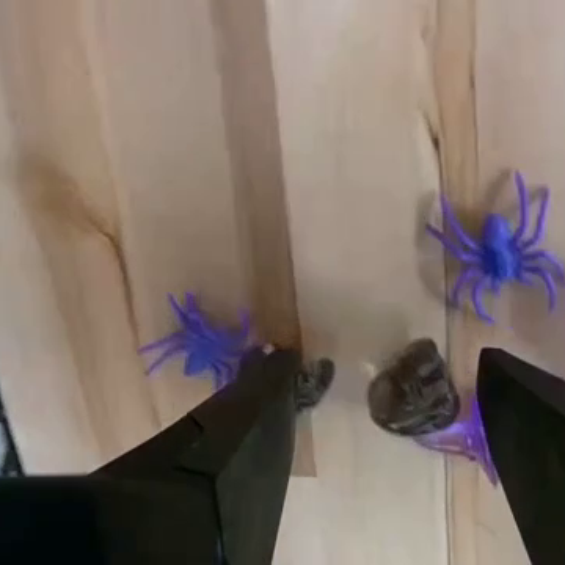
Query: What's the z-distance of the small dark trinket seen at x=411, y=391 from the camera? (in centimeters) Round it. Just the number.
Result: 12
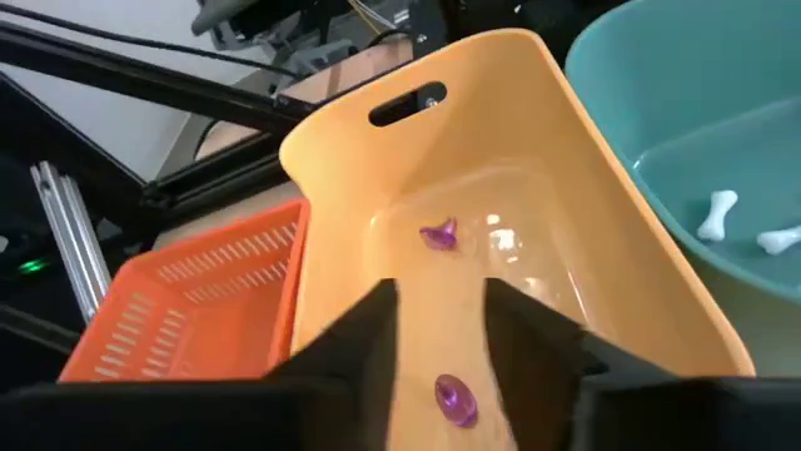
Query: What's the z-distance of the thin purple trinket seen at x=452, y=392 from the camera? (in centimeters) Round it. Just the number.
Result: 18
